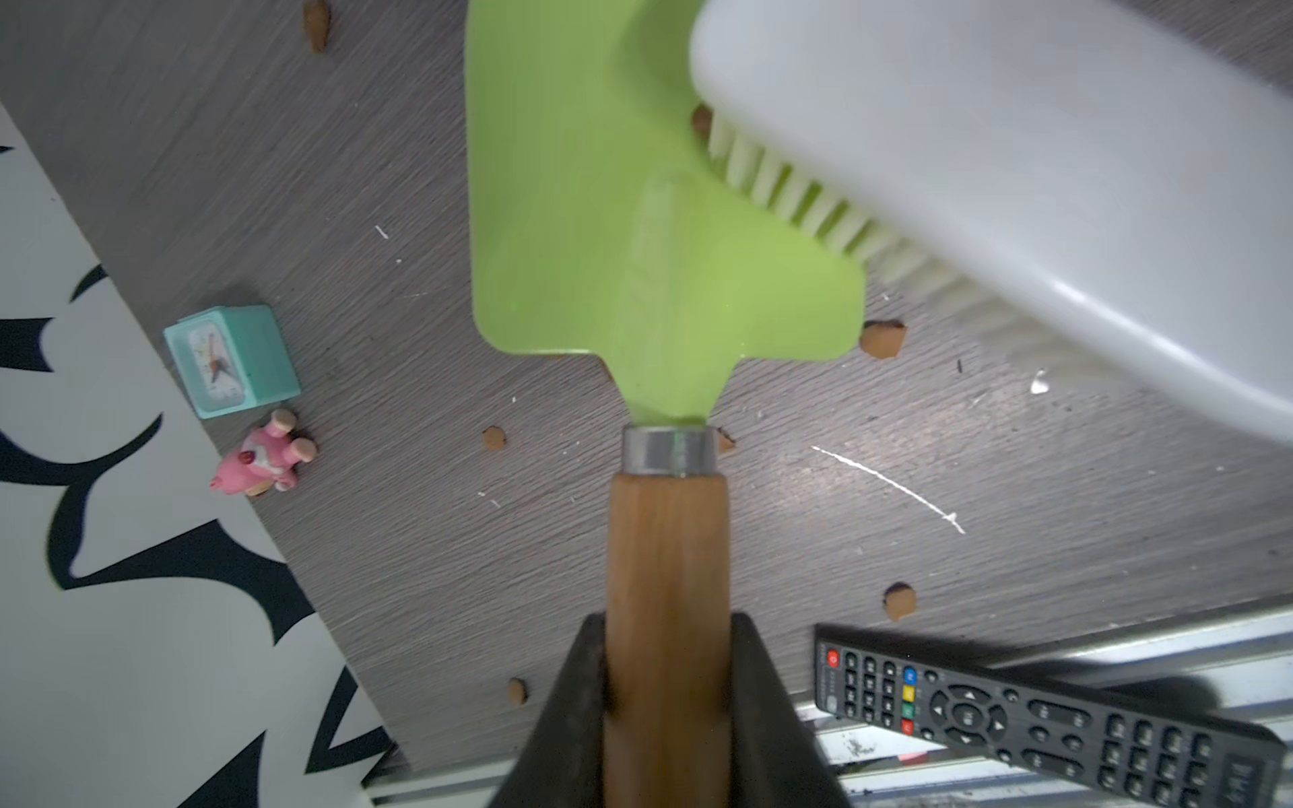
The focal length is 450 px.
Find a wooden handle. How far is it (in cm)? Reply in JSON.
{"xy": [667, 730], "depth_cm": 6.2}
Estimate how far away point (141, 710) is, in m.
0.310
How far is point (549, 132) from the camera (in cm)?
7.3
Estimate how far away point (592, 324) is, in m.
0.077
